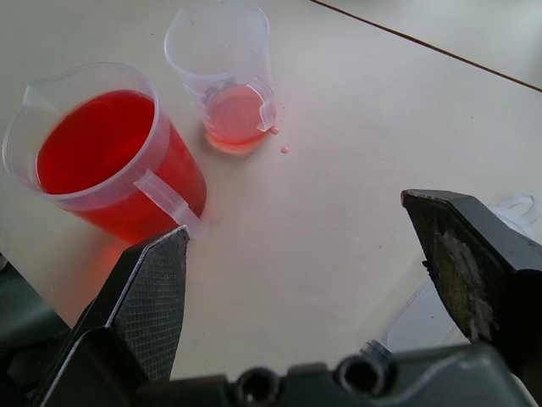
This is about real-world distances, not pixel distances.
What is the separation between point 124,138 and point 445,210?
205 mm

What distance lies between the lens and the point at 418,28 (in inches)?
12.88

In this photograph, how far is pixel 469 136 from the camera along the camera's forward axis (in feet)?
0.890

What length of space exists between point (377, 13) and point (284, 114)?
0.160 m

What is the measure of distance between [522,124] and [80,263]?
0.370 metres

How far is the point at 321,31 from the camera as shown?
330mm

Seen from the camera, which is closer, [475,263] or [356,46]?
[475,263]

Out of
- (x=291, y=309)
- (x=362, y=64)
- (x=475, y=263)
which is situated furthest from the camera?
(x=362, y=64)

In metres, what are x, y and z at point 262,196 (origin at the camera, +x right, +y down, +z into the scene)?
(-0.003, -0.005, 0.260)

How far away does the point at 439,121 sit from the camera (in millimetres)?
279

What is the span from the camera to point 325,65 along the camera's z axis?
310 millimetres

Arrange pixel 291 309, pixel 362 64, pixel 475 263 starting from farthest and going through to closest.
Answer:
pixel 362 64, pixel 291 309, pixel 475 263

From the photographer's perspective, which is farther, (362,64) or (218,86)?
(362,64)

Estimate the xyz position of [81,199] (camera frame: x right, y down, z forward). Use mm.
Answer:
(-97, -2, 174)

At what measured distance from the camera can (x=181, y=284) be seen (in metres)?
0.094

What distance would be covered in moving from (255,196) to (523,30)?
0.309m

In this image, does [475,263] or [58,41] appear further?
[58,41]

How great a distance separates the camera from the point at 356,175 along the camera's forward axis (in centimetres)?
26.2

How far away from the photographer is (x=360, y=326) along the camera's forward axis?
0.219m

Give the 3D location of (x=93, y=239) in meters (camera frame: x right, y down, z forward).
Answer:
(-0.132, 0.028, 0.253)

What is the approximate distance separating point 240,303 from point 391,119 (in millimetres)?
193

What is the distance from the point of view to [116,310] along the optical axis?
0.063 metres

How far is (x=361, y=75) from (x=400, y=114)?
0.179ft
